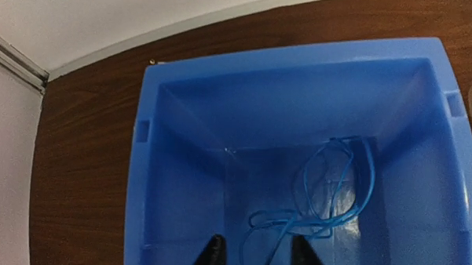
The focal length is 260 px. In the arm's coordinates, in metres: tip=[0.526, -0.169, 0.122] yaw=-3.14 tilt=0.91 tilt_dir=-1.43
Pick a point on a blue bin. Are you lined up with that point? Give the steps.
Blue bin: at (228, 124)
Where the gripper would land, going straight down: (282, 241)
Gap right in the picture ≈ -0.027 m
Gap up in the picture ≈ 0.073 m
Picture right, in the arm's axes = (cos(yaw), sin(yaw)) = (cos(-3.14), sin(-3.14)) = (-1.000, -0.002)
Picture up, in the arm's axes = (-sin(yaw), cos(yaw)) = (0.002, -1.000)
Move = gap right × picture right + gap up × picture up = -0.027 × (-1.000, -0.002) + 0.073 × (0.002, -1.000) = (0.027, -0.073) m
Goal = tip + move = (0.526, -0.169) + (0.027, -0.073) = (0.553, -0.242) m
Length of the move = √(0.027² + (-0.073)²) = 0.078 m
Lined up (within 0.02 m)? 0.078 ≥ 0.02, so no
